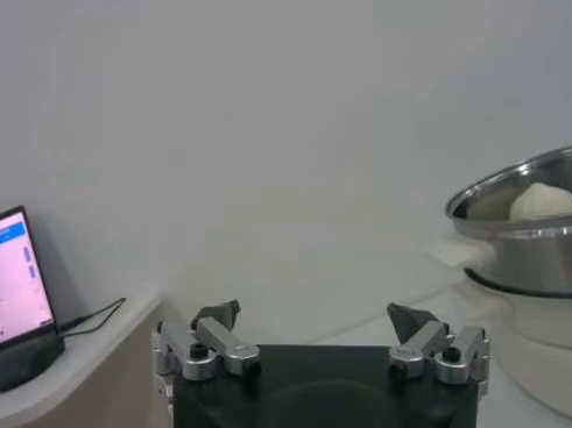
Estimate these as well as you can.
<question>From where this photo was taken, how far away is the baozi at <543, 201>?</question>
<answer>0.452m.</answer>
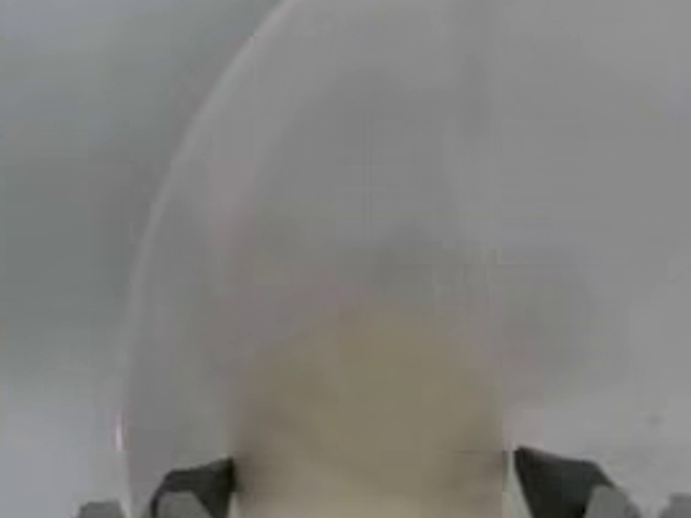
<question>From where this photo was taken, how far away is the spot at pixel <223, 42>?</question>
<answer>0.242m.</answer>
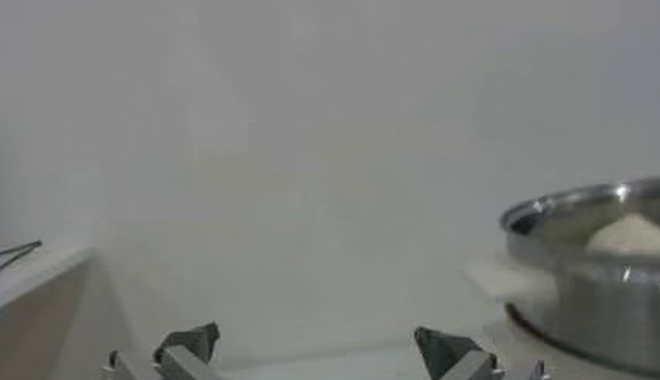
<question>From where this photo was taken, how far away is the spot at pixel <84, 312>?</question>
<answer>0.712m.</answer>
